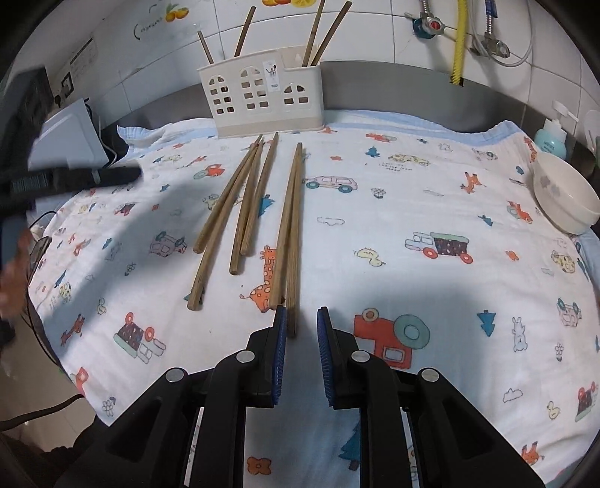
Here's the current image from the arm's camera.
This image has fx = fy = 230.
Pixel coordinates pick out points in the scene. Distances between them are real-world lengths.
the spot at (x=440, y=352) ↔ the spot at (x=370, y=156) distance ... 228 mm
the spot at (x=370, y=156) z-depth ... 252 mm
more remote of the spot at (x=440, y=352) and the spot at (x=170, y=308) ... the spot at (x=170, y=308)
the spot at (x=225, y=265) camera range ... 168 mm
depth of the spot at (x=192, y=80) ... 367 mm
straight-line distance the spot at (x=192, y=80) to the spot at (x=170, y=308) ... 504 mm
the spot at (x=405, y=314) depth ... 125 mm
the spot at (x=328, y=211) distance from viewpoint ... 193 mm
